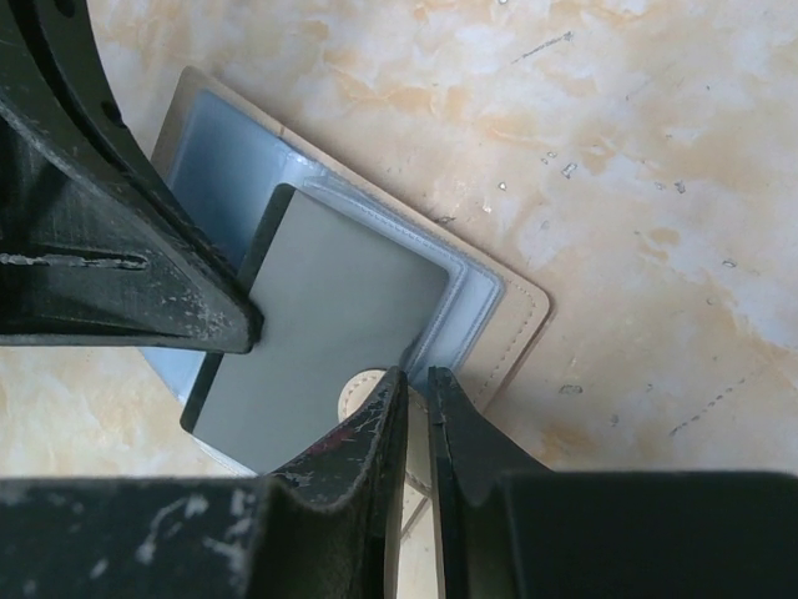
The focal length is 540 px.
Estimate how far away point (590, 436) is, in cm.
14.0
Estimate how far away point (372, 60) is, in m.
0.176
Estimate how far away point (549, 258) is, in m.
0.147
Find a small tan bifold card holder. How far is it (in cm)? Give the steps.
Pixel: (336, 252)
Edges: (205, 443), (372, 184)
Apparent size = sqrt((372 - 205)**2 + (443 - 184)**2) = 308 px
Real size ~ 9.9 cm
Depth = focal length * real size / apparent size = 540 * 9.9 / 308 = 17.4 cm
